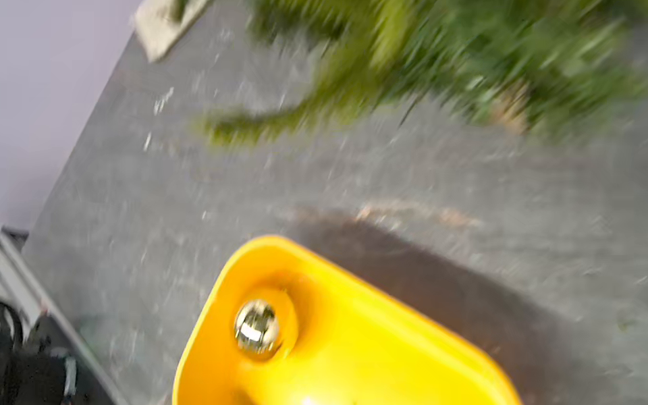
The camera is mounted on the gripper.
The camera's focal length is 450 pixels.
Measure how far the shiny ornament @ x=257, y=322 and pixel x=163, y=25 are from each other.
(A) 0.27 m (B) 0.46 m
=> B
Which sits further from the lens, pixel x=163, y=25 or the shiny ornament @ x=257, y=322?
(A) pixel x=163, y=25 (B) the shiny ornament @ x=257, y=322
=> A
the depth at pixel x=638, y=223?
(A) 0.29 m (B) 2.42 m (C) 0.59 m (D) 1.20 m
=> A
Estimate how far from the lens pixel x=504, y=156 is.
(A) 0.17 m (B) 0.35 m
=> B
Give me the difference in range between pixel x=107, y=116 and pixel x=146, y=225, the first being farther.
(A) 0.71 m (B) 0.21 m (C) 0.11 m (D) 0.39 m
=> C
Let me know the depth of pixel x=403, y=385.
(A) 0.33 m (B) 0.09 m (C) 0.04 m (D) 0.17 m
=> A
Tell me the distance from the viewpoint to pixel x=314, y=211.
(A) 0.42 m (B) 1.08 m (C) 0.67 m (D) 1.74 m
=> A
